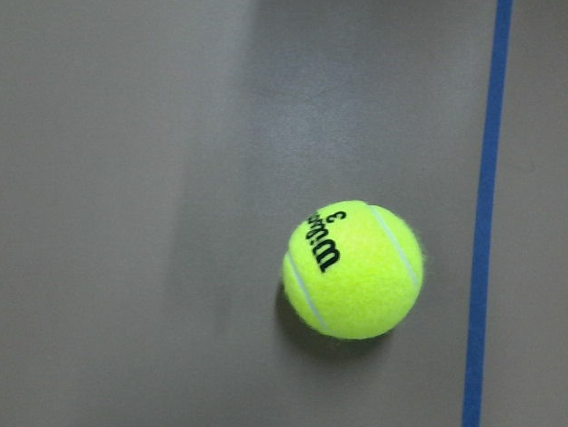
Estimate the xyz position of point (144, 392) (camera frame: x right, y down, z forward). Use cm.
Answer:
(-7.8, 10.0, 23.3)

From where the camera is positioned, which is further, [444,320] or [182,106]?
[182,106]

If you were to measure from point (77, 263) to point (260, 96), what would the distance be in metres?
0.153

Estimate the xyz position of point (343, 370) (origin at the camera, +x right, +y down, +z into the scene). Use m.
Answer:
(0.034, 0.090, 0.238)

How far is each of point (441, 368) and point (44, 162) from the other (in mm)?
270

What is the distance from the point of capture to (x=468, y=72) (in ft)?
0.920

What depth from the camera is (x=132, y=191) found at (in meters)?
0.257

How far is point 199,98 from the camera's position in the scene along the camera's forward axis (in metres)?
0.271

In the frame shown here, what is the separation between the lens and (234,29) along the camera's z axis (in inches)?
11.14

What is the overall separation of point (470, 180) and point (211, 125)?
0.169m

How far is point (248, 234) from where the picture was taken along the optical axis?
0.253 meters

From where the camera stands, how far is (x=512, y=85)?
279 mm

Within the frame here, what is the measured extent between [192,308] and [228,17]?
19.5 cm

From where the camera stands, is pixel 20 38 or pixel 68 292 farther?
pixel 20 38

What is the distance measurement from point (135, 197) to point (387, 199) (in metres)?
0.156

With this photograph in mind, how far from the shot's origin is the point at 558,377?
0.788ft

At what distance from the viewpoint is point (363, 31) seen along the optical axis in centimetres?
28.5

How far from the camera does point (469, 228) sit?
257 mm

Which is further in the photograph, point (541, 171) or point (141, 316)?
point (541, 171)

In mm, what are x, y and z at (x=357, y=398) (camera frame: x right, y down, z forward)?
(41, 104, 235)

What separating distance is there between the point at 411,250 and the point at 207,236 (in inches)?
4.76
